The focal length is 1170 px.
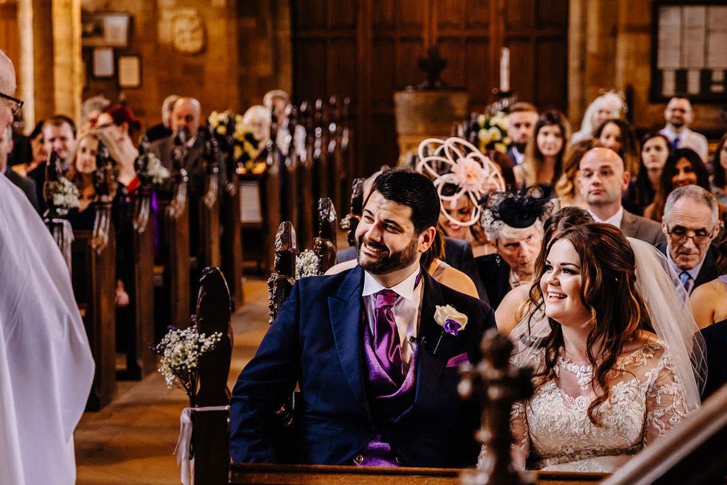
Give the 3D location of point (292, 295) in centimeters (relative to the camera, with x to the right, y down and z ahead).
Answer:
(-20, 15, 332)

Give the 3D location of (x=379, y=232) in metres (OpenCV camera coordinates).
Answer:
(0.04, -0.03, 3.26)

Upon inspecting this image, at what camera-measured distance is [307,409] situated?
3.20m

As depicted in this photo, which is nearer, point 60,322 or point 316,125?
point 60,322

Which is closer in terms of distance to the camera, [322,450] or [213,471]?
[213,471]

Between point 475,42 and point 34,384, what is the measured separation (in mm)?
16827

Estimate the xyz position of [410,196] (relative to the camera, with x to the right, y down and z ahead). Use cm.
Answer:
(13, -13, 333)

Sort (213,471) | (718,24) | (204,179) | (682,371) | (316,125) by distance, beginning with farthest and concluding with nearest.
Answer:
(718,24)
(316,125)
(204,179)
(682,371)
(213,471)

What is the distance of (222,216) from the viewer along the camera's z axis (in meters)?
9.44

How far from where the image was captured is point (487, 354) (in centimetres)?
149

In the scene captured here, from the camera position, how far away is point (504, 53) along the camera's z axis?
13.8m

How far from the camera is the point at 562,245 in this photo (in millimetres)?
3144

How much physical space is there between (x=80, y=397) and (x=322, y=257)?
1.82 meters

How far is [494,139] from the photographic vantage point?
32.0 ft

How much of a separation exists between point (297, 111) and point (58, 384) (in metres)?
11.1

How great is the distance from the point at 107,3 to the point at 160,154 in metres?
8.51

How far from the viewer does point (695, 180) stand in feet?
20.5

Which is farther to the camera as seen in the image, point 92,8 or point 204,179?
point 92,8

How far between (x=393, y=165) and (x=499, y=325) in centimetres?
1492

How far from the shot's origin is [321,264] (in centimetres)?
443

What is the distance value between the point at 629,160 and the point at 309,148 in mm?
5783

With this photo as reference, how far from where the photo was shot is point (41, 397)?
2.67m

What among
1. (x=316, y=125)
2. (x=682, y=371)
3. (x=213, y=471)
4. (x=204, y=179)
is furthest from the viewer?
(x=316, y=125)
